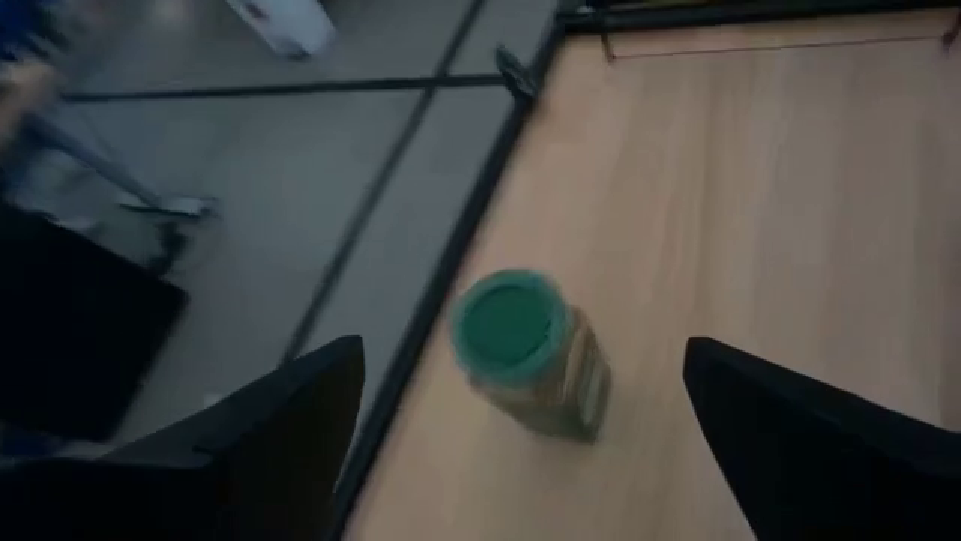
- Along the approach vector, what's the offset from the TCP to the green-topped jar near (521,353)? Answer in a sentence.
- I'd say 2.0 inches.
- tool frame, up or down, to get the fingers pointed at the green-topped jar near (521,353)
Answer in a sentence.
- Move down.
